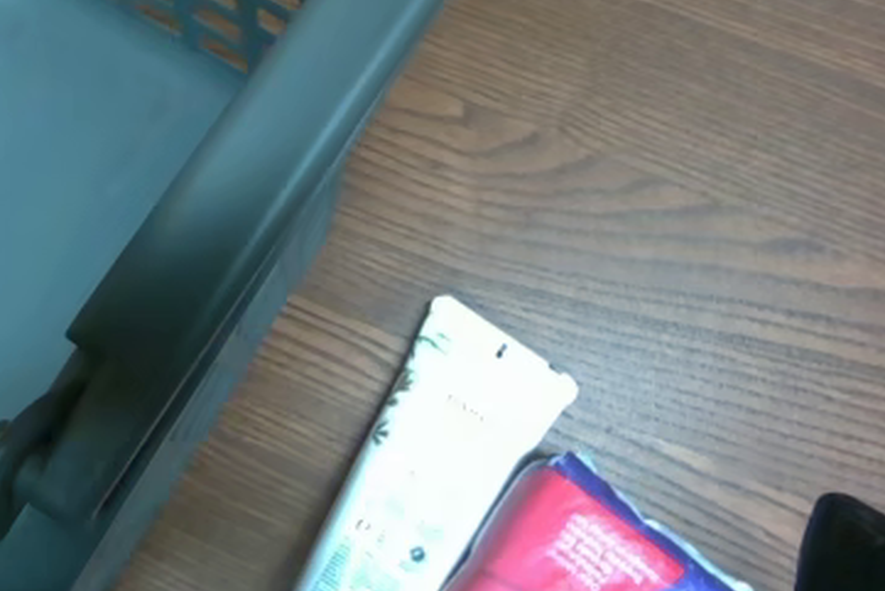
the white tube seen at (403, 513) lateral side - Right.
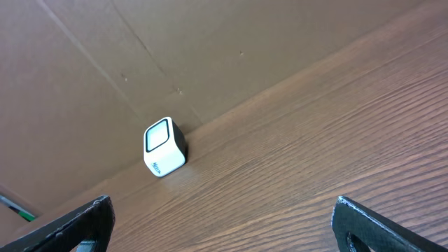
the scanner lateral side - Left.
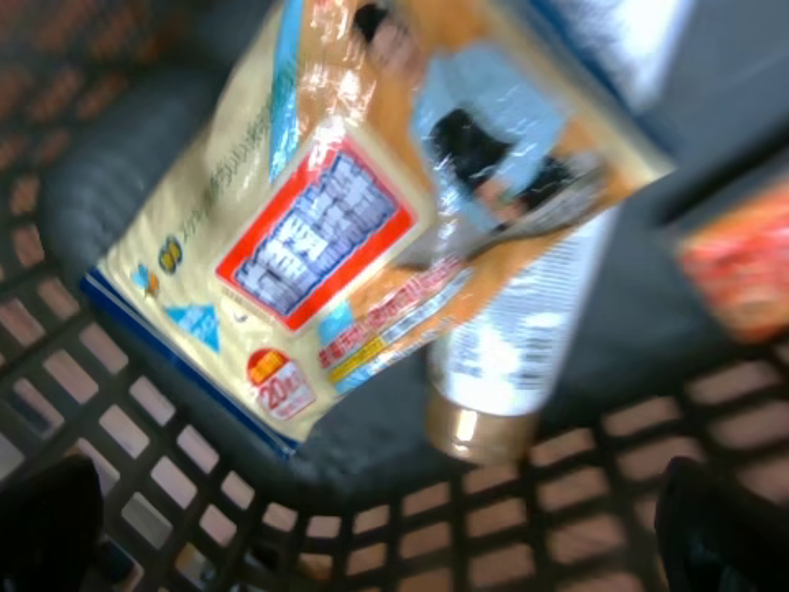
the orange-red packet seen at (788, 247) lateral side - Right.
